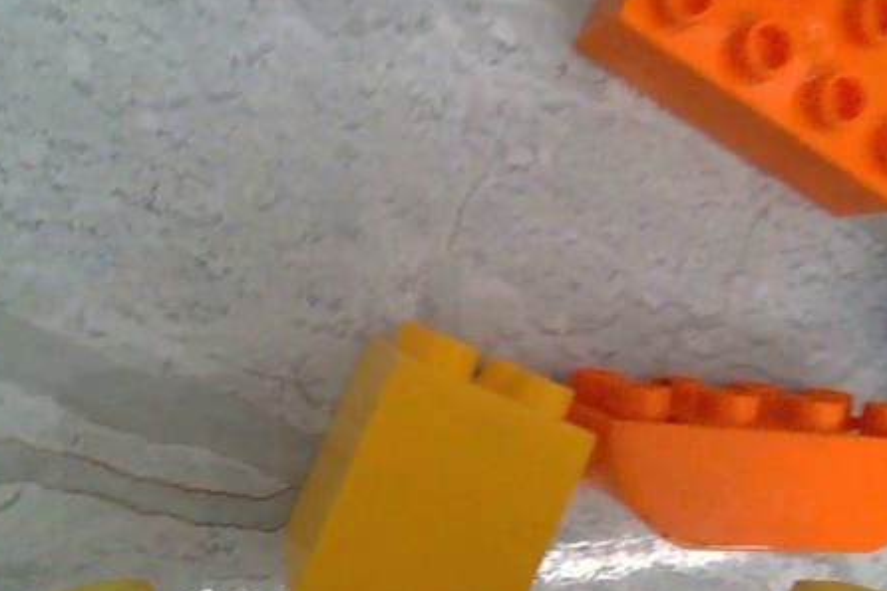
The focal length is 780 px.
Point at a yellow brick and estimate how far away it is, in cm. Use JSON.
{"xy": [434, 498], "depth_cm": 10.9}
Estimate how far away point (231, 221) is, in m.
0.13
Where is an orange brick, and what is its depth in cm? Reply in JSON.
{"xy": [748, 460], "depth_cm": 12.0}
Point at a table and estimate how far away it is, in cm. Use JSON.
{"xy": [114, 152], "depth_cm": 12.3}
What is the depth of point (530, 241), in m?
0.14
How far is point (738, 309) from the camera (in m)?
0.15
